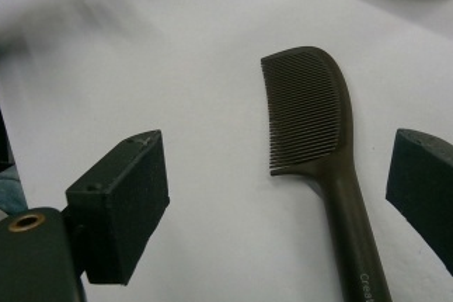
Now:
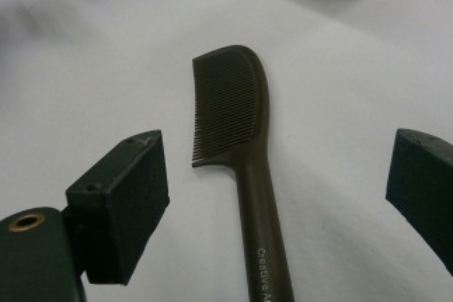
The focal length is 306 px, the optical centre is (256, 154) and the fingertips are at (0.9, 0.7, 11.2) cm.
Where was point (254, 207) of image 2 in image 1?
[349, 226]
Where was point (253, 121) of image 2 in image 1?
[336, 130]
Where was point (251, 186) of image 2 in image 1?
[343, 203]
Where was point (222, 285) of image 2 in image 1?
out of view
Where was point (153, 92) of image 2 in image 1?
[220, 91]
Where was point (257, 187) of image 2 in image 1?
[350, 204]
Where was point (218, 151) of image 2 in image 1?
[298, 159]
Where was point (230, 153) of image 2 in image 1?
[314, 164]
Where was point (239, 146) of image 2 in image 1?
[322, 157]
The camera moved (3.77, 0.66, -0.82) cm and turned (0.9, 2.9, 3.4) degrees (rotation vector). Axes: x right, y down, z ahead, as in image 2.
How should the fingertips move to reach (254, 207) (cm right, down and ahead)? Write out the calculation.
Match in image 1: (349, 226)
Lens distortion: small
Corrected for the turn = (349, 226) rotated by (-0.9, -2.9, -3.4) degrees = (337, 225)
Parallax in x = 337 - 254 = 83 px
Pixels from centre = 337 - 256 = 81 px
Depth = (focal length * move right - pixels from centre * move ahead) / parallax = (306 * 3.77 - 81 * (-0.82)) / 83 = (1153.62 - (-66.42)) / 83 = 1220.04 / 83 = 14.7 cm
Right of the camera = (x - centre x) * depth / focal length = (254 - 256) * 14.7 / 306 = -0.1 cm
Down from the camera = (y - centre y) * depth / focal length = (207 - 154) * 14.7 / 306 = 2.5 cm
From the fingertips = (right, down, depth) - fingertips = (-0.1, 2.5, 14.7) - (0.9, 0.7, 11.2) = (-1.0, 1.8, 3.5) cm
If I closed now, would that point be between the fingertips? no
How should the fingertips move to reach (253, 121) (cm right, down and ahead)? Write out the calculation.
Match in image 1: (336, 130)
Lens distortion: small
Corrected for the turn = (336, 130) rotated by (-0.9, -2.9, -3.4) degrees = (318, 131)
Parallax in x = 318 - 253 = 65 px
Pixels from centre = 318 - 256 = 62 px
Depth = (focal length * move right - pixels from centre * move ahead) / parallax = (306 * 3.77 - 62 * (-0.82)) / 65 = (1153.62 - (-50.84)) / 65 = 1204.46 / 65 = 18.5 cm
Right of the camera = (x - centre x) * depth / focal length = (253 - 256) * 18.5 / 306 = -0.2 cm
Down from the camera = (y - centre y) * depth / focal length = (121 - 154) * 18.5 / 306 = -2.0 cm
From the fingertips = (right, down, depth) - fingertips = (-0.2, -2.0, 18.5) - (0.9, 0.7, 11.2) = (-1.1, -2.7, 7.3) cm
If I closed now, would that point be between the fingertips? no
